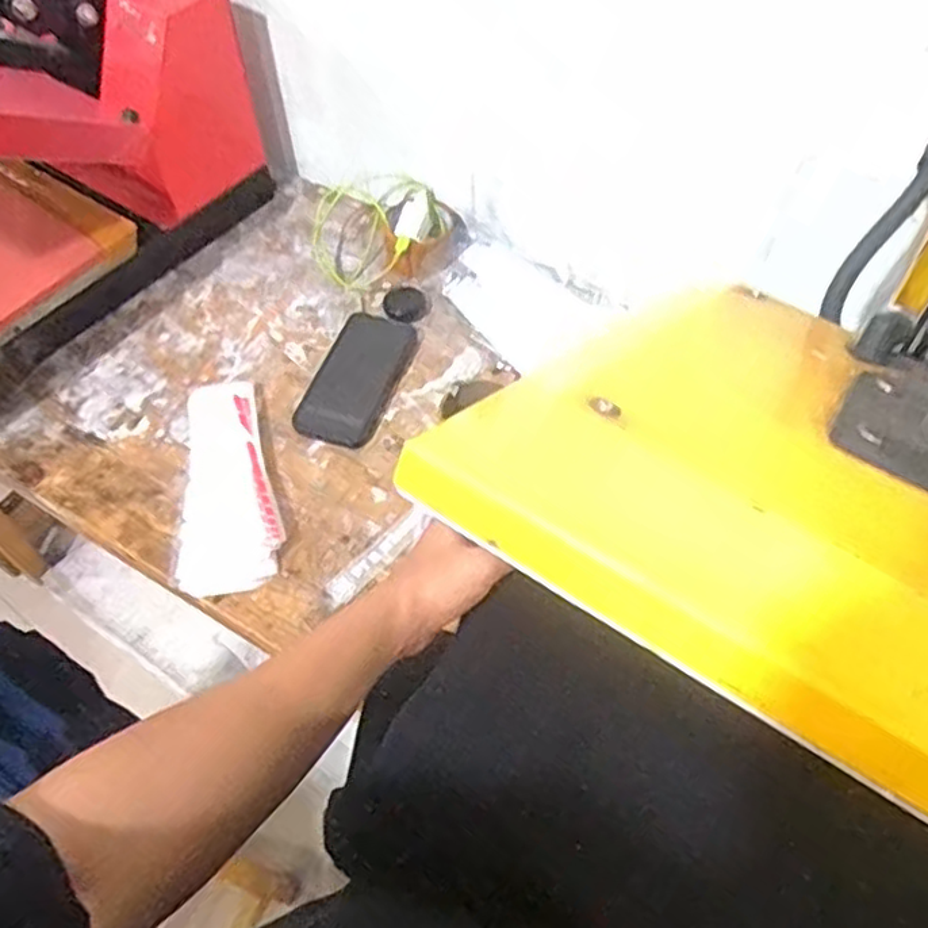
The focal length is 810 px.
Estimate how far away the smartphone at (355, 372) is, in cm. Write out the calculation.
Edge pixels: (387, 317), (323, 442)
Real size parallel to the image plane ≈ 15.1 cm
Apparent size = √((387 − 323)² + (442 − 317)²) = 140 px
Distance = focal length × real size / apparent size = 810 × 15.1 / 140 = 87.4 cm
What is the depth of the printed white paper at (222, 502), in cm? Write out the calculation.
Edge pixels: (243, 381), (226, 595)
Real size parallel to the image plane ≈ 21.0 cm
Apparent size = √((243 − 226)² + (595 − 381)²) = 215 px
Distance = focal length × real size / apparent size = 810 × 21.0 / 215 = 79.1 cm
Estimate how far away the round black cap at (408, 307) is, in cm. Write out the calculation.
Edge pixels: (381, 305), (429, 304)
Real size parallel to the image plane ≈ 5.5 cm
Apparent size = √((429 − 381)² + (305 − 304)²) = 48 px
Distance = focal length × real size / apparent size = 810 × 5.5 / 48 = 92.8 cm
